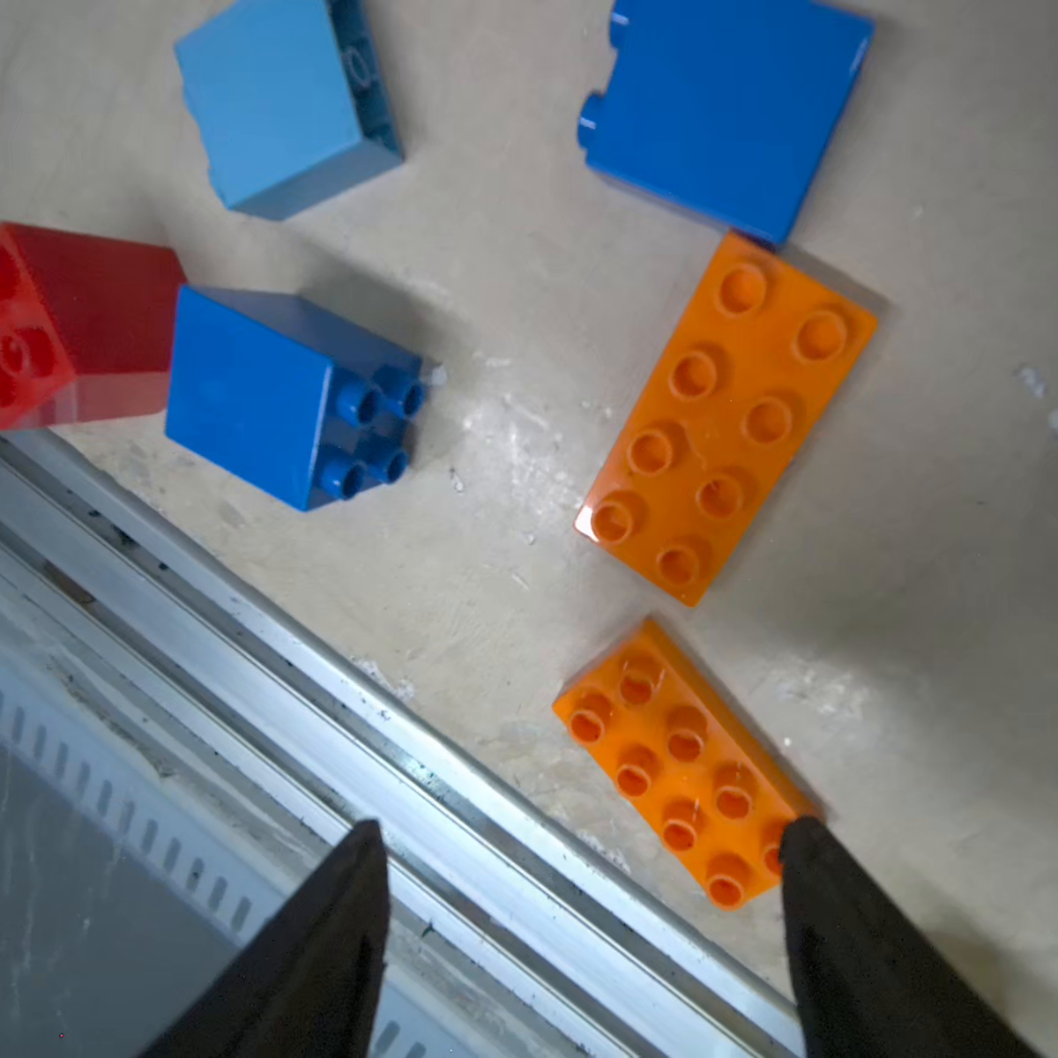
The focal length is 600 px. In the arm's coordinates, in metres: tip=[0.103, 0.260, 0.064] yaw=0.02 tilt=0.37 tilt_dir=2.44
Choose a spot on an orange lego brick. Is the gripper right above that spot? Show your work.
Orange lego brick: at (644, 711)
Where the gripper would land: (643, 714)
Error right in the image ≈ 0.000 m
Error up in the image ≈ 0.001 m
Image right, in the arm's axes = (cos(yaw), sin(yaw)) = (cos(0.02), sin(0.02)) = (1.000, 0.020)
Image up, in the arm's axes = (-sin(yaw), cos(yaw)) = (-0.020, 1.000)
Move = error right * image right + error up * image up = 0.000 * (1.000, 0.020) + 0.001 * (-0.020, 1.000) = (0.000, 0.001) m
Target = tip + move = (0.103, 0.260) + (0.000, 0.001) = (0.103, 0.261) m
Length of the move = sqrt(0.000^2 + 0.001^2) = 0.001 m
Lined up (within 0.02 m)? 0.001 < 0.02, so yes
